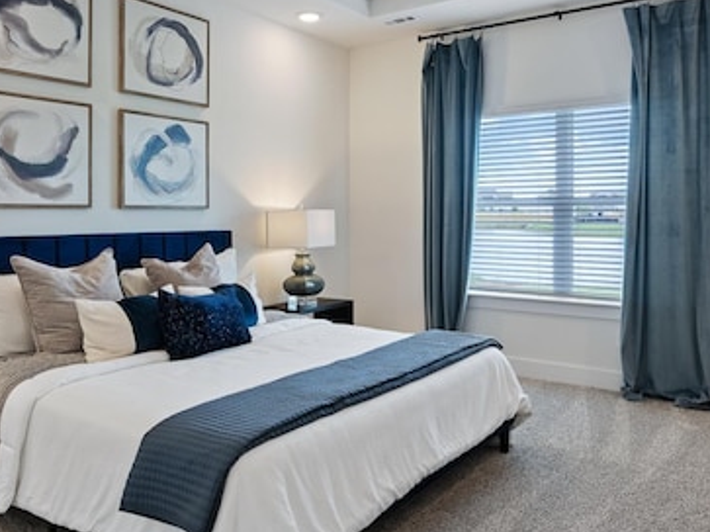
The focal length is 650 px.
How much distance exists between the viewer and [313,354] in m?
3.15

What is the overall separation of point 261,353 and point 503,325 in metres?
2.62

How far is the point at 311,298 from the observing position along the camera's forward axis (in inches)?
195

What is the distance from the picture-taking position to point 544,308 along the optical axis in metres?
5.02

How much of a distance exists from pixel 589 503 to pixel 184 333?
1971 mm

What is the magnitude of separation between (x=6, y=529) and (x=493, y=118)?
4.16 meters

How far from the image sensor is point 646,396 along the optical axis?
4574 millimetres

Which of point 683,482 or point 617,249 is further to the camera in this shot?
point 617,249

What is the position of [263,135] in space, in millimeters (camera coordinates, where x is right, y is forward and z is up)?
(-705, 4922, 1000)

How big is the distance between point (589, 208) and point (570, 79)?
95cm

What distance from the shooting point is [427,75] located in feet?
17.3

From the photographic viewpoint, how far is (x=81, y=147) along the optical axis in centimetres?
366

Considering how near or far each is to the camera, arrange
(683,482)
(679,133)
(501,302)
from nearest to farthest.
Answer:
(683,482) → (679,133) → (501,302)

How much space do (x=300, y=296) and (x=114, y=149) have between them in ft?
5.54

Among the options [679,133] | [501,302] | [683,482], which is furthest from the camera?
[501,302]

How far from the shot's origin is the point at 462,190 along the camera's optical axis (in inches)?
203

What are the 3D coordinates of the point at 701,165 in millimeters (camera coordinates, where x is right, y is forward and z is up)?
(2221, 4238, 654)

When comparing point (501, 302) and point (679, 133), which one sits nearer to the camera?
point (679, 133)

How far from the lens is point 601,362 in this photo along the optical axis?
4823 millimetres

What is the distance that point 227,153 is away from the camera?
4636 mm

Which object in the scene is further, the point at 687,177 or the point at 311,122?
the point at 311,122

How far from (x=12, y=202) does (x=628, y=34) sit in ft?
13.2

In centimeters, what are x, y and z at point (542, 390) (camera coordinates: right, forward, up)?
(134, 479, -88)
